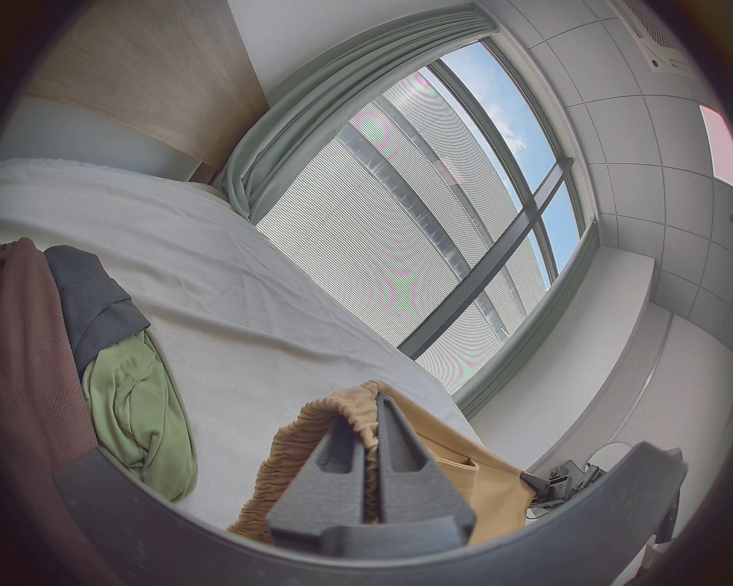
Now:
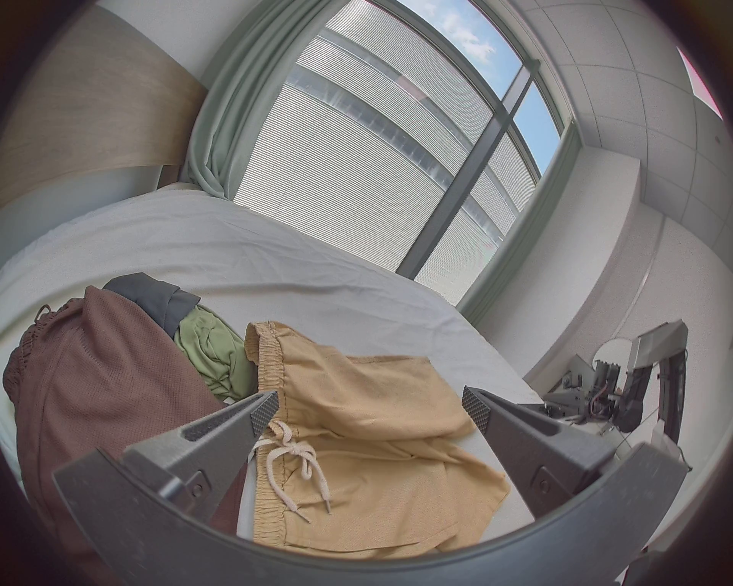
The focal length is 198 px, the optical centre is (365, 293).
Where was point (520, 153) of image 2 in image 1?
[542, 250]
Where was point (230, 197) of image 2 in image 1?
[253, 221]
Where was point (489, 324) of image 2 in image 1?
[484, 419]
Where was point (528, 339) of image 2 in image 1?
[521, 443]
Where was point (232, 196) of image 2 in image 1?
[256, 221]
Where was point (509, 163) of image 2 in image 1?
[528, 261]
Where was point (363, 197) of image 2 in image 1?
[383, 266]
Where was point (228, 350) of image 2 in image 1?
[152, 427]
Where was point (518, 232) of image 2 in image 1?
[526, 330]
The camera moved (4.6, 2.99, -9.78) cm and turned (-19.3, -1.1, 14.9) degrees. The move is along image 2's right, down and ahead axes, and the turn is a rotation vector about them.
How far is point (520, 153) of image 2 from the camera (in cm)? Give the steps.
In image 1: (542, 250)
Lens distortion: too large to triangulate
Depth by eye ~ 127.7 cm
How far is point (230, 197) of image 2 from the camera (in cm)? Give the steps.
In image 1: (253, 221)
Lens distortion: too large to triangulate
Depth by eye ~ 86.7 cm
